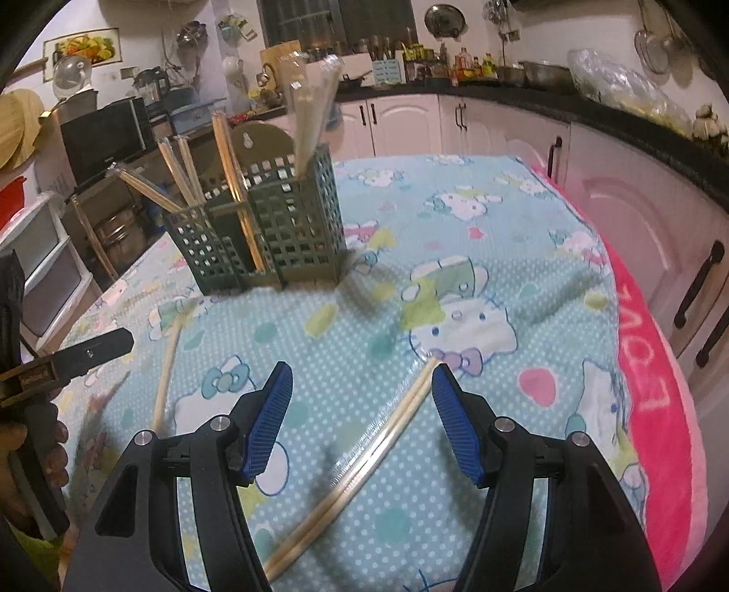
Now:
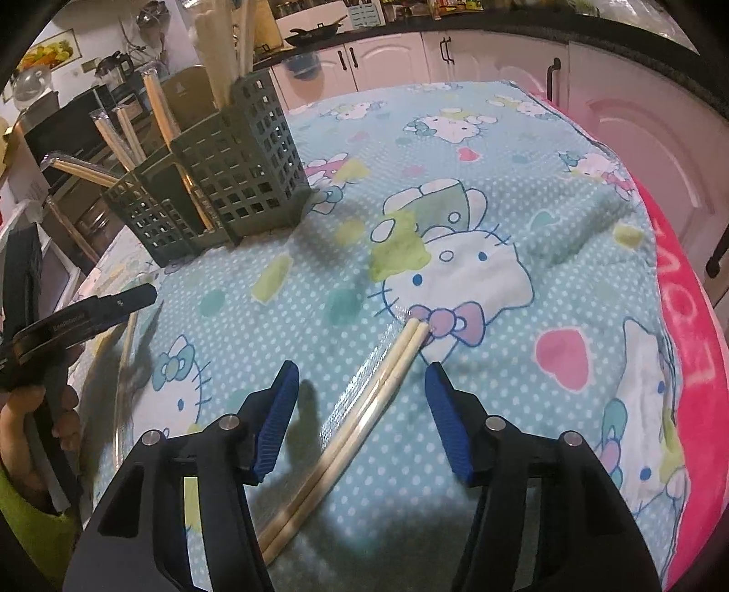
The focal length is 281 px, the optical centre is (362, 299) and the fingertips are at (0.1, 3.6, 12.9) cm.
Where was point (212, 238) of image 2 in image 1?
[261, 278]
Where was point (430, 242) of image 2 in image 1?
[445, 305]
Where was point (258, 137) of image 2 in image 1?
[323, 205]
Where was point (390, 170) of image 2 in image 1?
[414, 242]
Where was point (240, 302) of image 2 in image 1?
[293, 335]
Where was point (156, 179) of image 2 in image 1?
[222, 218]
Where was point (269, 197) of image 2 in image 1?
[321, 254]
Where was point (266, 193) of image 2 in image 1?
[319, 250]
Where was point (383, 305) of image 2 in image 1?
[410, 347]
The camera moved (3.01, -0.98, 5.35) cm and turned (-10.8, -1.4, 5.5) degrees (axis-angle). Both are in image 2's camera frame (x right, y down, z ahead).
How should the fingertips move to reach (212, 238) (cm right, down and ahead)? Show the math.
Match in image 1: (261, 278)
Lens distortion: too large to triangulate
Depth ≈ 21.5 cm
Right of the camera ≈ -13.1 cm
Down from the camera ≈ -5.3 cm
Offset = (right, down, depth) - fingertips = (-13.1, -5.3, 21.5) - (0.1, 3.6, 12.9) = (-13.2, -8.9, 8.6) cm
If I closed now, would that point be between the fingertips? no
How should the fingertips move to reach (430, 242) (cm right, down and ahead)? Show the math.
Match in image 1: (445, 305)
Lens distortion: small
Corrected for the turn = (445, 305) rotated by (10.8, 1.4, -5.5) degrees = (452, 243)
Parallax in x = 452 - 430 = 22 px
Pixels from centre = 452 - 362 = 90 px
Depth = (focal length · move right - pixels from centre · move ahead) / parallax = (281 · 3.01 - 90 · 5.35) / 22 = (845.81 - 481.5) / 22 = 364.31 / 22 = 16.6 cm
Right of the camera ≈ 4.2 cm
Down from the camera ≈ -3.5 cm
Offset = (right, down, depth) - fingertips = (4.2, -3.5, 16.6) - (0.1, 3.6, 12.9) = (4.1, -7.1, 3.7) cm
If I closed now, would that point be between the fingertips? no
